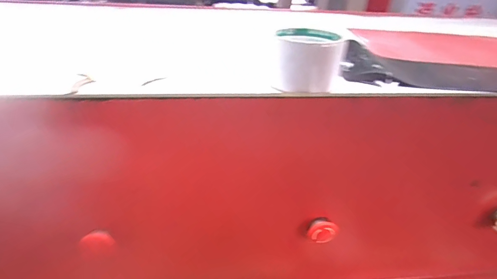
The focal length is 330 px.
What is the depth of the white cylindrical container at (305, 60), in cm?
36.4
